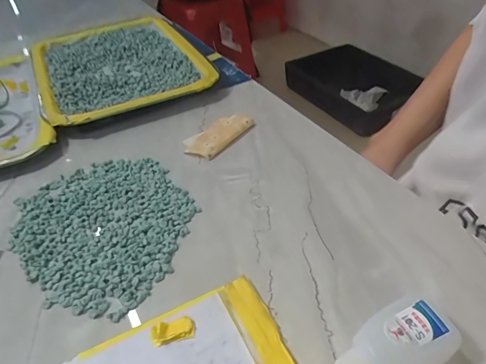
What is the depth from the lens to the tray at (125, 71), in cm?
50.1
